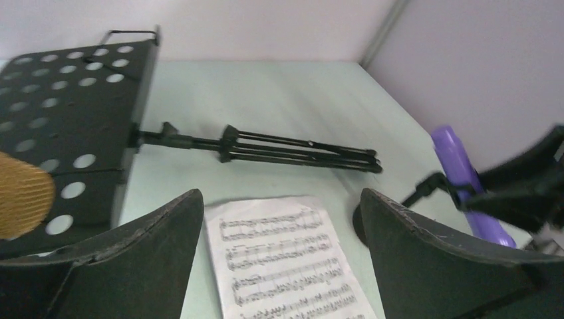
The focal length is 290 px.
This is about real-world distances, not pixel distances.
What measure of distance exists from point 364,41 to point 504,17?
37.1 cm

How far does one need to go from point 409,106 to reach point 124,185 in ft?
2.809

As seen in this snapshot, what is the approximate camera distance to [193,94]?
0.595 metres

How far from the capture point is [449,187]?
37.2cm

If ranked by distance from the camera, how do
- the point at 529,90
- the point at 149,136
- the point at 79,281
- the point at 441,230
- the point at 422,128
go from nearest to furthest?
1. the point at 79,281
2. the point at 441,230
3. the point at 149,136
4. the point at 529,90
5. the point at 422,128

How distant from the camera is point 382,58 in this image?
95.9 centimetres

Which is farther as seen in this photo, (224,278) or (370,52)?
(370,52)

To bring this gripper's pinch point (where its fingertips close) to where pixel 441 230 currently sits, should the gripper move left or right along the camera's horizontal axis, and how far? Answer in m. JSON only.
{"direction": "right", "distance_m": 0.052}

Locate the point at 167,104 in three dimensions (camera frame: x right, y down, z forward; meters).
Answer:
(-0.225, -0.109, 0.554)

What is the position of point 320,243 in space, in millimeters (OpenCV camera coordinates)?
(60, 135, 465)

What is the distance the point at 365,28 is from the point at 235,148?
66.6 cm

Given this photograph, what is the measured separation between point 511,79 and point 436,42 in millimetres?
218

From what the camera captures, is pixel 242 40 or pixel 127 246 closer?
pixel 127 246

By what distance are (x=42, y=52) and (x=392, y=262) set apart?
2.157 ft

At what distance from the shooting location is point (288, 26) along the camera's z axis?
73.7cm

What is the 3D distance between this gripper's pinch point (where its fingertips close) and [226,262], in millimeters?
284

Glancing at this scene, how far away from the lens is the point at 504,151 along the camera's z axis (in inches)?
28.56

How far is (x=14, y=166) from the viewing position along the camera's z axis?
0.511 ft

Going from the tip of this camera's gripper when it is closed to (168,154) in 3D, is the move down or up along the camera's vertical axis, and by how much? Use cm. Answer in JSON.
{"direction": "up", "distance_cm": 2.8}

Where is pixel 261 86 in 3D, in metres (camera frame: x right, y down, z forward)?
(-0.053, -0.183, 0.699)

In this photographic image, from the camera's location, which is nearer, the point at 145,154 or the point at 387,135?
the point at 145,154

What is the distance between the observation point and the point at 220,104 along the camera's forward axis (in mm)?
606

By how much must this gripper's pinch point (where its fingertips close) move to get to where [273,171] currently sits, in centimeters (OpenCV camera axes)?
(-1.8, 0.2, 38.3)

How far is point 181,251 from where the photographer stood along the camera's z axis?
118 millimetres

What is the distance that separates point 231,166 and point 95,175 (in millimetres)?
223

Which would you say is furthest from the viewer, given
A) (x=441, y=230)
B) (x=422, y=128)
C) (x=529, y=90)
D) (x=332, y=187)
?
(x=422, y=128)

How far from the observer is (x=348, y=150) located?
57.1cm
